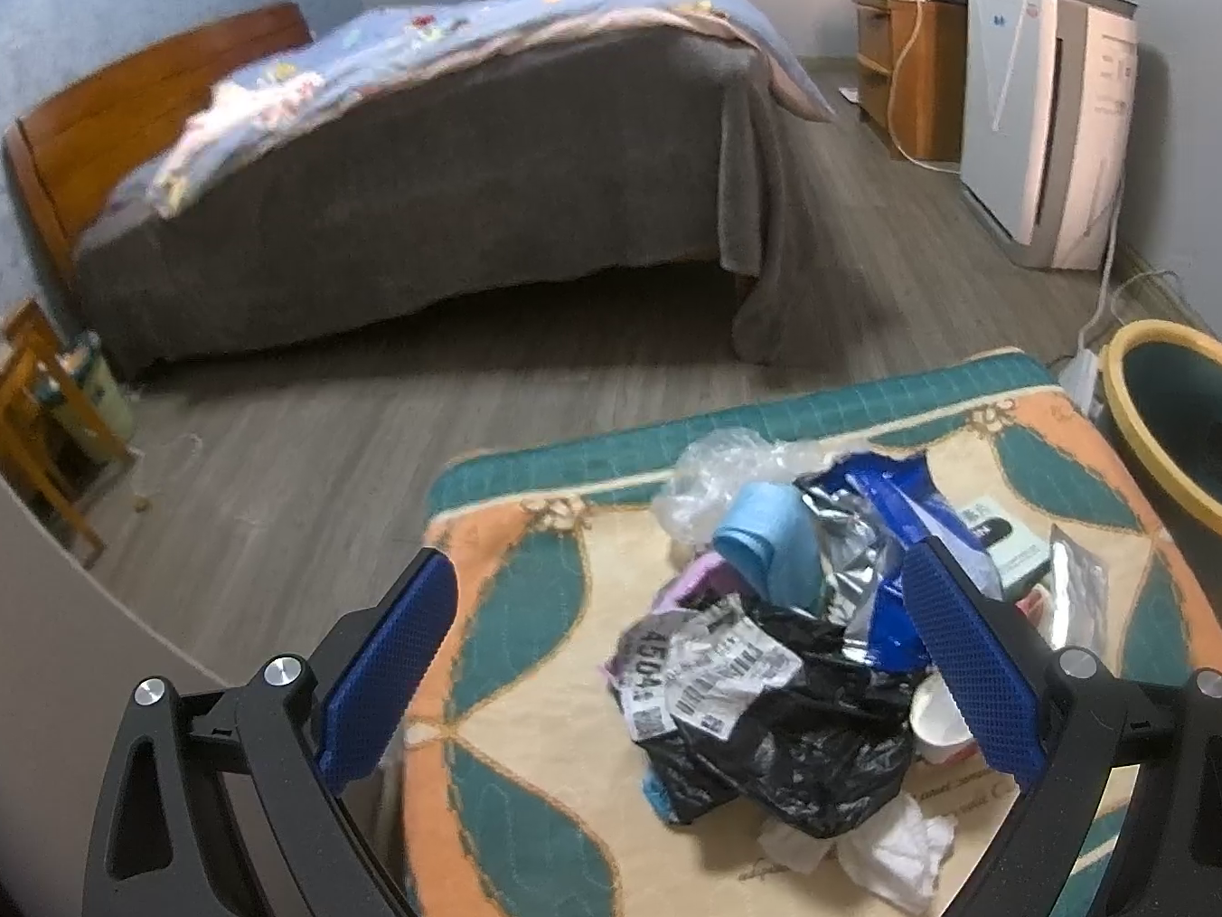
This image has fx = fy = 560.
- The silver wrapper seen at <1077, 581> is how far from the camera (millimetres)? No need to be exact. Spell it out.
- Two hundred forty-three millimetres.
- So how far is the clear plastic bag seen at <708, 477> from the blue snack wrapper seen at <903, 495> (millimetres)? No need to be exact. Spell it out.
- One hundred sixteen millimetres.
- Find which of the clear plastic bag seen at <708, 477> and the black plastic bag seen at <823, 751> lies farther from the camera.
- The clear plastic bag.
